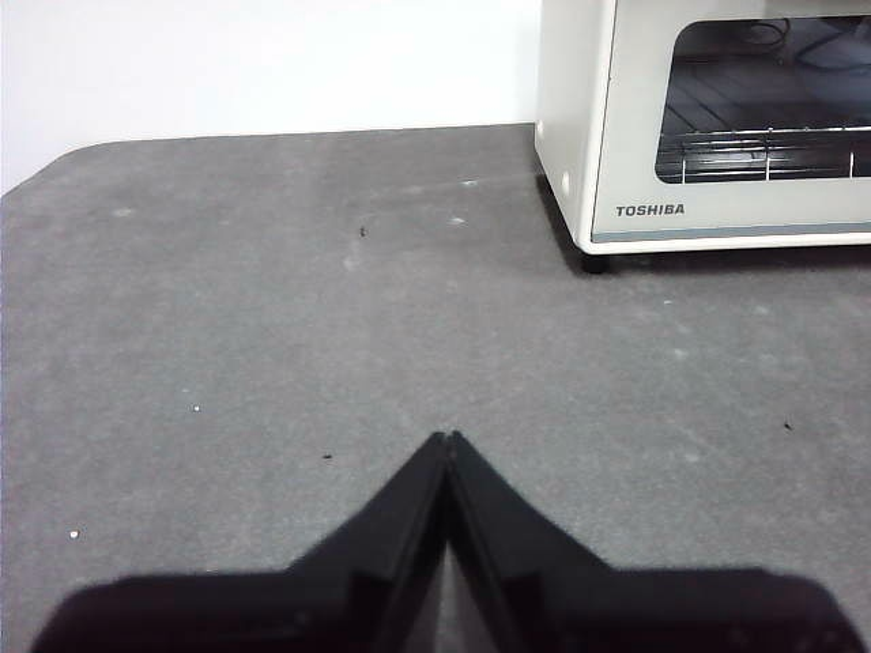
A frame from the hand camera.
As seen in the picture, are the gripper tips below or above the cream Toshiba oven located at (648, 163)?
Below
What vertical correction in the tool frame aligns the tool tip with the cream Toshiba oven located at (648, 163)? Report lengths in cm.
Up: 3.4 cm
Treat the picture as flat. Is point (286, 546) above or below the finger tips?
Below
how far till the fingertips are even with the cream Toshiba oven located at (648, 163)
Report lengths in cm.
27.1 cm
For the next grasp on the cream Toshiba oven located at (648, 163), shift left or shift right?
Right
